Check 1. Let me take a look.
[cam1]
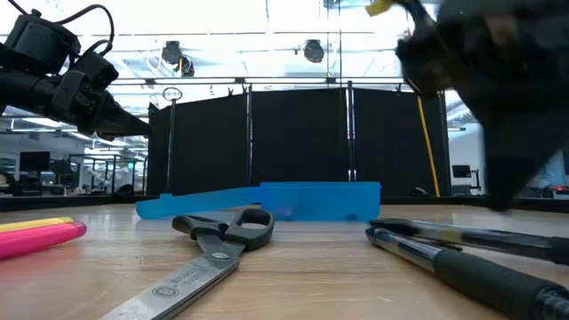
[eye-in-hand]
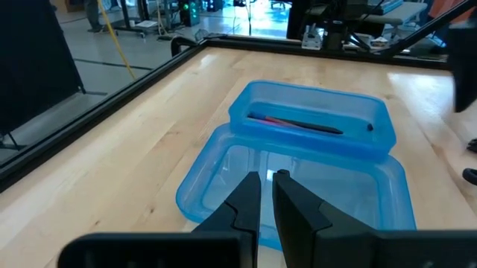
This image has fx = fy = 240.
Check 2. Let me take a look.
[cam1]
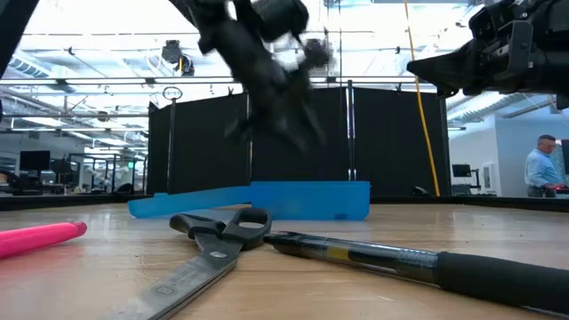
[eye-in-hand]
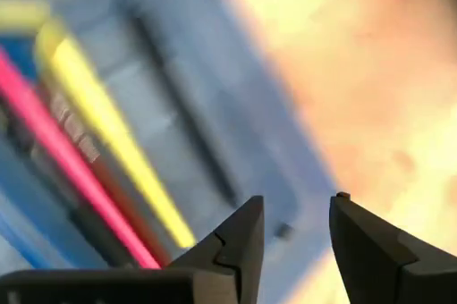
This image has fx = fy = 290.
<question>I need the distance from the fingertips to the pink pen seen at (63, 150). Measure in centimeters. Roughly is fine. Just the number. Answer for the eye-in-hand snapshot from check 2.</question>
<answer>11</answer>
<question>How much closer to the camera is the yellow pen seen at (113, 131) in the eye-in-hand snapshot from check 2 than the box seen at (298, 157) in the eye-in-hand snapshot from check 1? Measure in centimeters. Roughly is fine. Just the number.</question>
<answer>16</answer>
